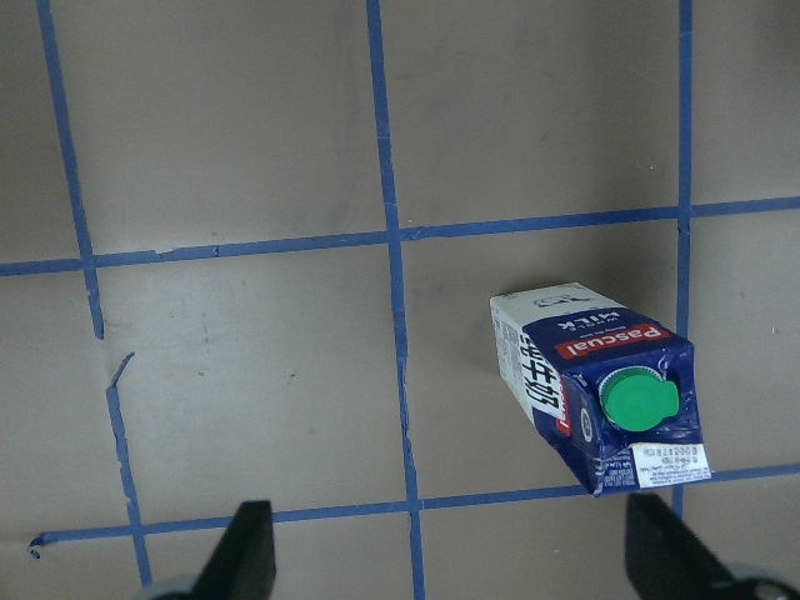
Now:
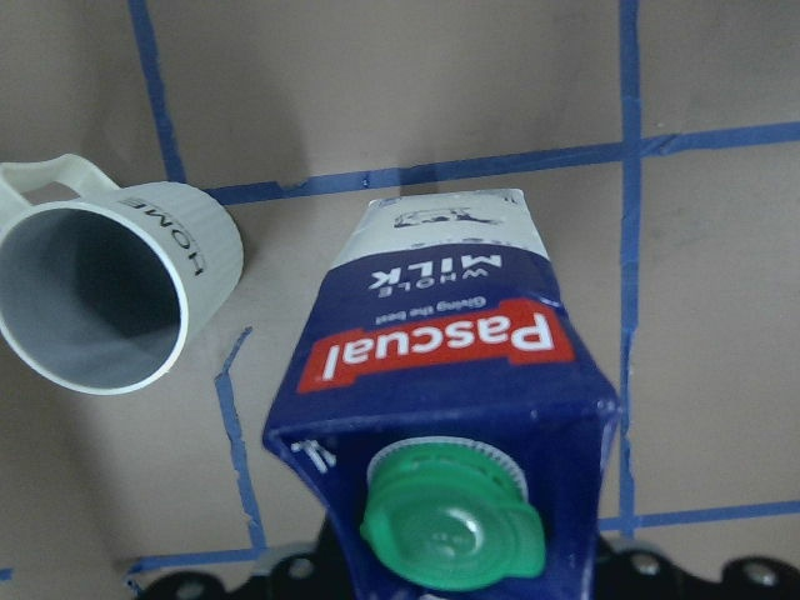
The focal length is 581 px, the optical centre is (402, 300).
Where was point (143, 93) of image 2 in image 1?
[63, 189]
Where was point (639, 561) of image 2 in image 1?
on the gripper
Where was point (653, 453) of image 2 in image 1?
[428, 451]
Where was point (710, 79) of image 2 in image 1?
[441, 192]
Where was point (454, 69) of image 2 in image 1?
[273, 181]
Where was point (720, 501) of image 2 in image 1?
[482, 490]
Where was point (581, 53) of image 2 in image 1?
[356, 174]
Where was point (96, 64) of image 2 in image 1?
[33, 169]
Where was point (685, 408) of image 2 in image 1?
[448, 417]
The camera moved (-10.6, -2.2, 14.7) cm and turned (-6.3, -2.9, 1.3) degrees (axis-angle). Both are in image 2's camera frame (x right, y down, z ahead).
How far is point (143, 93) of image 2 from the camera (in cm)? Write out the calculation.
In image 1: (63, 189)
Lens distortion: small
Corrected for the turn = (63, 189) rotated by (6.3, 2.9, -1.3) degrees = (90, 133)
Shift in x = 90 - 143 = -53 px
Pixels from centre = 90 - 402 = -312 px
Depth = (focal length * move right - pixels from centre * move ahead) / shift = (581 * (-10.6) - (-312) * 14.7) / (-53) = (-6158.6 - (-4586.4)) / (-53) = -1572.2 / (-53) = 29.7 cm
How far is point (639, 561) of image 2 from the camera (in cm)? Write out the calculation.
In image 1: it moves with the camera, so can't triangulate
Estimated depth ≈ 10.9 cm
